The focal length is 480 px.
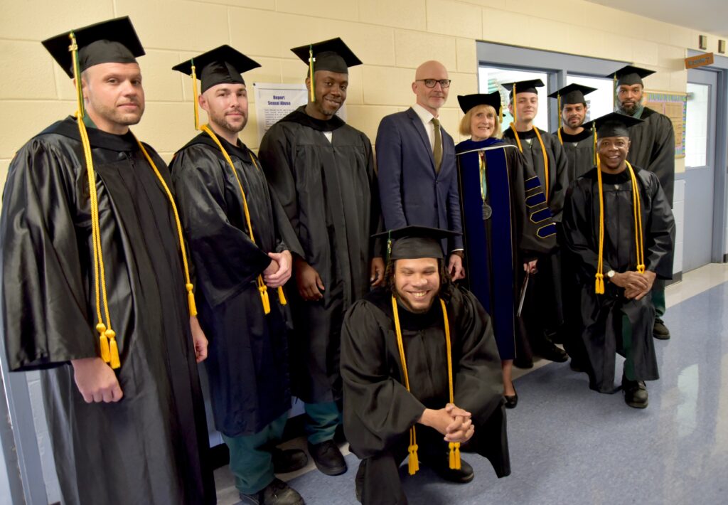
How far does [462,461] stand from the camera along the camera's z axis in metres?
2.18

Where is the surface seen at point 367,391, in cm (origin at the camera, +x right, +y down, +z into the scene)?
(1, 52, 180)

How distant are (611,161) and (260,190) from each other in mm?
1939

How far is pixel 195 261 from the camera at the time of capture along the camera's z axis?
1795mm

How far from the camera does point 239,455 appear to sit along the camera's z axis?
76.5 inches

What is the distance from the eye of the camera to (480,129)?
2.65 m

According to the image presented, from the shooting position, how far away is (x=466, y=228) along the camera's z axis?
8.89 ft

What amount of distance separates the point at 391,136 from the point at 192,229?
1.16 meters

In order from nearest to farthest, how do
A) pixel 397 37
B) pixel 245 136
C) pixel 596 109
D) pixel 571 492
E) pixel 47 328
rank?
pixel 47 328
pixel 571 492
pixel 245 136
pixel 397 37
pixel 596 109

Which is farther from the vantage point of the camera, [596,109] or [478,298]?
[596,109]

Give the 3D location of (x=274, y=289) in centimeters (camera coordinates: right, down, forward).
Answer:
(-37, 15, 199)

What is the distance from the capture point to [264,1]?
7.83 feet

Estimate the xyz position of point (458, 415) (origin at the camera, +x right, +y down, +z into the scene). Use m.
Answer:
(0.34, 0.59, 1.74)

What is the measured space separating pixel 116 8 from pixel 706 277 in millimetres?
5986

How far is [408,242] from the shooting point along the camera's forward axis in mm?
1872

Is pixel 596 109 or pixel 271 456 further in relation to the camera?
pixel 596 109

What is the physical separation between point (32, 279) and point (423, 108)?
1.95 m

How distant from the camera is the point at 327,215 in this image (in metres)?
2.22

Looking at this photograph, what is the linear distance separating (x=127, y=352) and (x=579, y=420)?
7.22 feet

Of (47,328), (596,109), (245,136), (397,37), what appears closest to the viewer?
(47,328)

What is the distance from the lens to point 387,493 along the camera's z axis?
1751 mm

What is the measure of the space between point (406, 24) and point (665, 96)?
3501 mm

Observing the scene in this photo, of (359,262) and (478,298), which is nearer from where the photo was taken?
(359,262)
